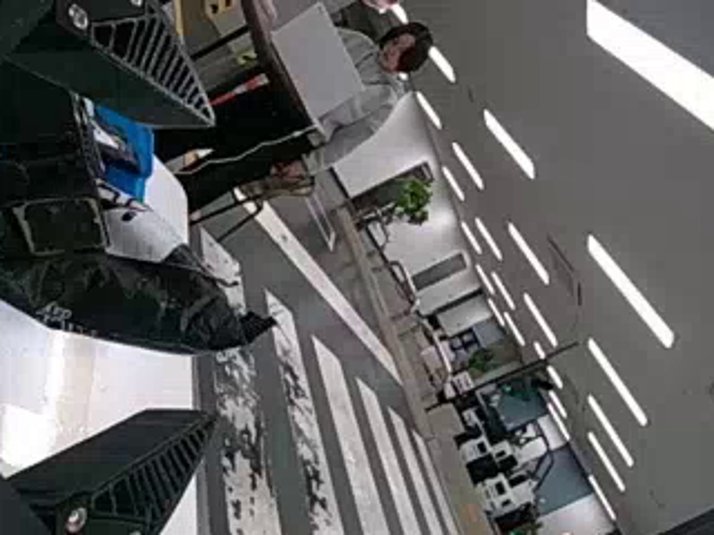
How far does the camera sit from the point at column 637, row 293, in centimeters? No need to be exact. 414 centimeters
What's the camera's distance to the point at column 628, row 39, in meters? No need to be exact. 2.63 meters
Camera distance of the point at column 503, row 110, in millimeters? 5638 millimeters
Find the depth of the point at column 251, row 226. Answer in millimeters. 3974 millimeters
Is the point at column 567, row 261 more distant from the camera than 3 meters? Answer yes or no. yes
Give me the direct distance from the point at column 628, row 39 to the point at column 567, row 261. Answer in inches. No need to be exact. 140 inches
